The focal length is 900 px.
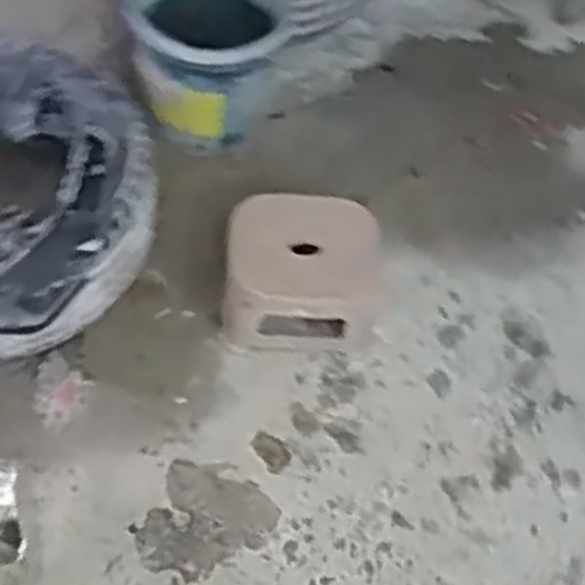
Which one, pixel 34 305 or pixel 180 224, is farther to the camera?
pixel 180 224

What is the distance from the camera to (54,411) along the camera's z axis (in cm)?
148.9

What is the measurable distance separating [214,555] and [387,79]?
1.16 meters

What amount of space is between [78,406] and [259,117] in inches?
29.35

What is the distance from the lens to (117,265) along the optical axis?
1.51 m

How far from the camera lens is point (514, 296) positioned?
178.3 cm

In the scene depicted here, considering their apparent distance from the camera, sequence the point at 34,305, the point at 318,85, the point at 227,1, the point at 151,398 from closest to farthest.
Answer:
the point at 34,305, the point at 151,398, the point at 227,1, the point at 318,85

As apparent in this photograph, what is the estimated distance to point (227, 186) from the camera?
180.9cm

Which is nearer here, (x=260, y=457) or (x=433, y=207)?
(x=260, y=457)

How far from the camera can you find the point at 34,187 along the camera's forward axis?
5.727ft

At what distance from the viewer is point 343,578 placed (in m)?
1.38

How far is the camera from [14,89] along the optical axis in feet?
4.95

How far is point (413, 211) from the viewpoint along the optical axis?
6.258 ft

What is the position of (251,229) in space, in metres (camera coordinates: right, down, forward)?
(-0.071, -0.108, 1.560)

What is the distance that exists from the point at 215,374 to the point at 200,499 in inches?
8.98

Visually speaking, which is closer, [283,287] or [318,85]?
[283,287]

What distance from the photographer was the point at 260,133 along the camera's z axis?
1.86 m

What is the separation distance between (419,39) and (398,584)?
4.212 feet

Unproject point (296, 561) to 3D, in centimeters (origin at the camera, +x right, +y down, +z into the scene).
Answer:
(0.5, 41.9, 138.9)

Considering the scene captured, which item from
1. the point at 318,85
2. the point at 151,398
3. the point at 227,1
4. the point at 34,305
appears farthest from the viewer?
the point at 318,85

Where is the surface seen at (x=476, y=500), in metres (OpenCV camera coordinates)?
(0.303, 0.343, 1.476)

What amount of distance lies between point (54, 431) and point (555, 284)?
0.99 meters

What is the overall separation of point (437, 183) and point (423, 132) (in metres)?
0.13
